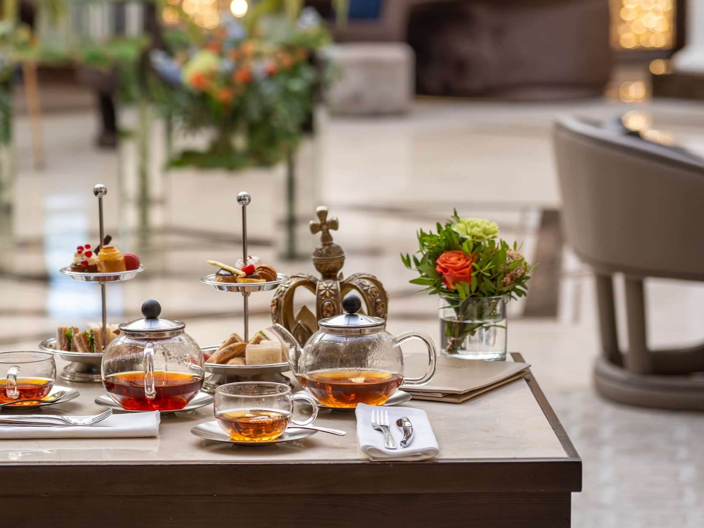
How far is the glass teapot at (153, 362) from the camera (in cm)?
381.5
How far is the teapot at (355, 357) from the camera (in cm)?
381.7
